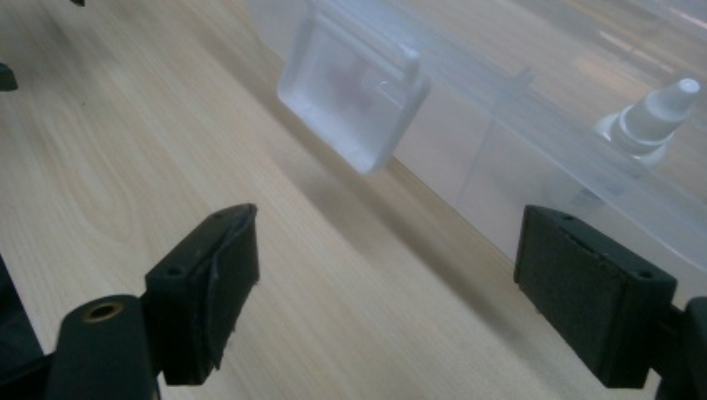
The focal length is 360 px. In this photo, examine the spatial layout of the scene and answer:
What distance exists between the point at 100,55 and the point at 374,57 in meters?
0.249

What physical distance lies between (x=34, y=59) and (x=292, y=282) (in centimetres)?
27.7

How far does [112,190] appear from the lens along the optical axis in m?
0.227

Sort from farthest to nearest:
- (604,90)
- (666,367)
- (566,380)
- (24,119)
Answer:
1. (24,119)
2. (604,90)
3. (566,380)
4. (666,367)

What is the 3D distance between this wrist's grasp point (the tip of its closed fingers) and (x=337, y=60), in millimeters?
85

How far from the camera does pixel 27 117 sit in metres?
0.256

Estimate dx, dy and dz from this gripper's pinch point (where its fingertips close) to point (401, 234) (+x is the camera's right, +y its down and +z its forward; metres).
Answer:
(0.018, 0.013, 0.089)

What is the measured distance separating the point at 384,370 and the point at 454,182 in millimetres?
101

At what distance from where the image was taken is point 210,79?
259mm

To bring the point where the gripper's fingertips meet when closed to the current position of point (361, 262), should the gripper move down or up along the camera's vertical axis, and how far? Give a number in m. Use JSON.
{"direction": "down", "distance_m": 0.027}

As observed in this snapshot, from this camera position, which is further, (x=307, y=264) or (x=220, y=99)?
(x=220, y=99)

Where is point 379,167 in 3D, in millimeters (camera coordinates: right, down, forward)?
(12, -14, 160)

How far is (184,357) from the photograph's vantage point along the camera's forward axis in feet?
0.220

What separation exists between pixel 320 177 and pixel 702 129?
231 millimetres

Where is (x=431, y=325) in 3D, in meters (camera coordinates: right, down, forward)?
(0.039, 0.063, 0.181)

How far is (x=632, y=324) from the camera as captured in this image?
0.066 meters

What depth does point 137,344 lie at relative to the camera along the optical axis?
0.181 feet

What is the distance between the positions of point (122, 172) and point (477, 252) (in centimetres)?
22.3

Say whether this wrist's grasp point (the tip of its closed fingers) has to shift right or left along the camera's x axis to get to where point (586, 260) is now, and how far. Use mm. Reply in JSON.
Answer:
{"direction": "right", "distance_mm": 40}

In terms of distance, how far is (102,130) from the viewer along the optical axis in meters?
0.246

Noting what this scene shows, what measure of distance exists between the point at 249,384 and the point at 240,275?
0.118 meters

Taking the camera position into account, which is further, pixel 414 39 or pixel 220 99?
pixel 220 99

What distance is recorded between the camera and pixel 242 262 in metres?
0.087

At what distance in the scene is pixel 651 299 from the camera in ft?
0.211

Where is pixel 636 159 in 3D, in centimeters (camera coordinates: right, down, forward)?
(11.7, -1.7, 14.8)

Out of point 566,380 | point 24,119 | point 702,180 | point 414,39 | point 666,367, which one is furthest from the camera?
point 24,119

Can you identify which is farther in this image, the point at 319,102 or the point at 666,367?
the point at 319,102
